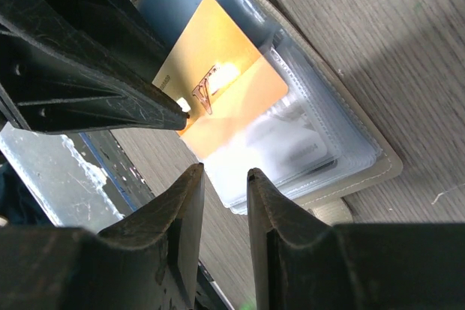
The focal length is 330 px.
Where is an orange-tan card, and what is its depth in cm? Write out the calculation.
Position in the image: (217, 76)
Edge pixels: (177, 41), (246, 125)
Size in the image = √((246 - 177)² + (125 - 41)²) = 109 px
True size ≈ 5.3 cm
Distance from the camera = focal length · true size / size in the image = 330 · 5.3 / 109 = 16.0 cm
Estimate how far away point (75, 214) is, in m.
0.55
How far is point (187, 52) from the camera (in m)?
0.16
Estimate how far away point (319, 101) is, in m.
0.14
